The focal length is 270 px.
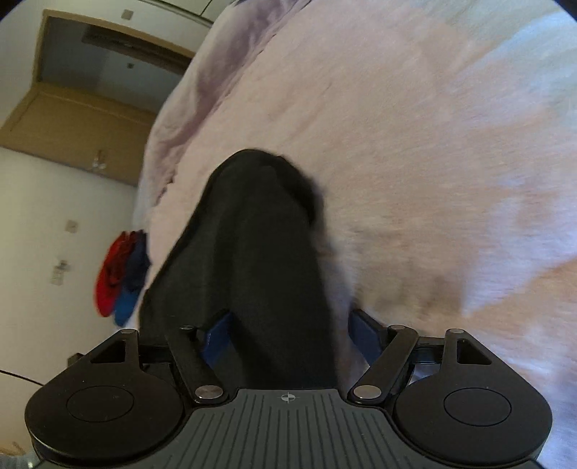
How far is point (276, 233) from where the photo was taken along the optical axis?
5.24 inches

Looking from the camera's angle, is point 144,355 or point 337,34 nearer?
point 144,355

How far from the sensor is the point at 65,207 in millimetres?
1439

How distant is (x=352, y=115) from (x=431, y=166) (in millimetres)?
87

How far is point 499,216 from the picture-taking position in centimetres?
8.6

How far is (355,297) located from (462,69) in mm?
152

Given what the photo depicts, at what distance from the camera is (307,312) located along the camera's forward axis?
0.118m

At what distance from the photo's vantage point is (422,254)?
0.111 m

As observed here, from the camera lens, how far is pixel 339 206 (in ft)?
0.533

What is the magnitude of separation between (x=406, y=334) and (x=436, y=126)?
110mm

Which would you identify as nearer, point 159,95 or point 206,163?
point 206,163

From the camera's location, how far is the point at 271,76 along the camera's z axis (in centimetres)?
32.8

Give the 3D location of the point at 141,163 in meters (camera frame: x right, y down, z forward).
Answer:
(-1.158, -0.688, 1.848)

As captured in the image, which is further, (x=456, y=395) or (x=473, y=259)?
(x=473, y=259)

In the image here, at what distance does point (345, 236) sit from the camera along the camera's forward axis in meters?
0.153

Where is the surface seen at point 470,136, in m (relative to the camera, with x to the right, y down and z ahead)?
(0.091, -0.056, 0.101)

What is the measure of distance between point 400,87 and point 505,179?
10.3cm

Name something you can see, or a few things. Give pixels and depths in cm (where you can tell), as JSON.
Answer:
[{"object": "garment", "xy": [260, 271]}, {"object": "bedspread", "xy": [415, 162], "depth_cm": 12.4}]
